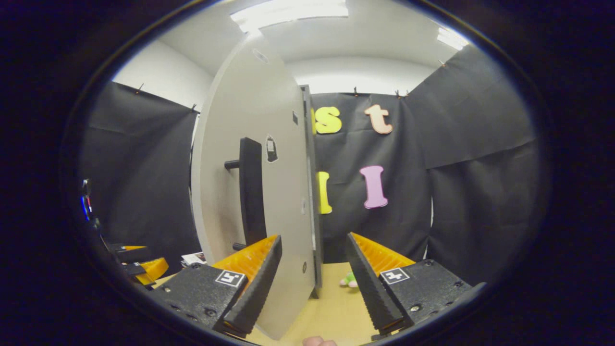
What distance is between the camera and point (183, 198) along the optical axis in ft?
2.634

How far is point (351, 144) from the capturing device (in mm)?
993

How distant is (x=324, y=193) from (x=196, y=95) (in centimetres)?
177.1

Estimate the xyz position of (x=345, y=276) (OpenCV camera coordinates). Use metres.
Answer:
(0.195, 0.595, 0.639)

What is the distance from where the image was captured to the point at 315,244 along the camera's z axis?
0.439 m

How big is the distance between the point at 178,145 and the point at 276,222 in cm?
117.1

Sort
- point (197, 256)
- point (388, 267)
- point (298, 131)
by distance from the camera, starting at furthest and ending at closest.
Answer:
point (197, 256) > point (298, 131) > point (388, 267)

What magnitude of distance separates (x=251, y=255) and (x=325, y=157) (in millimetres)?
938

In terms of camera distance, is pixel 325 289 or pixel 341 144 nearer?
pixel 325 289

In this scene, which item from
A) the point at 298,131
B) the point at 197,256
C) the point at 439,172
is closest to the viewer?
the point at 298,131

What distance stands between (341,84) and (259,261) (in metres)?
1.412

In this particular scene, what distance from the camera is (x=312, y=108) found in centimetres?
50.6

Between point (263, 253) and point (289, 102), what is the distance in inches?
15.24

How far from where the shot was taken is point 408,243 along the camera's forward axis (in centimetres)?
83.2

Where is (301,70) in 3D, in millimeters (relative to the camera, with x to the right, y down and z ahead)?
(-67, -1205, 1201)

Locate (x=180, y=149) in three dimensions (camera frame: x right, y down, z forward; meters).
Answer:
(-0.980, -0.233, 0.860)

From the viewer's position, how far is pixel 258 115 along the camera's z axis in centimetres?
22.9

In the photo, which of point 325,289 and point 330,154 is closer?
point 325,289

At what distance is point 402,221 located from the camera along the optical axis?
85.8 centimetres

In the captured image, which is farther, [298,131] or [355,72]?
[355,72]

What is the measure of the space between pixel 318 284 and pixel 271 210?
429mm

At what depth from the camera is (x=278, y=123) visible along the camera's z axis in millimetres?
299

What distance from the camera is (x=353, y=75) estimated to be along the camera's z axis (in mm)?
1078
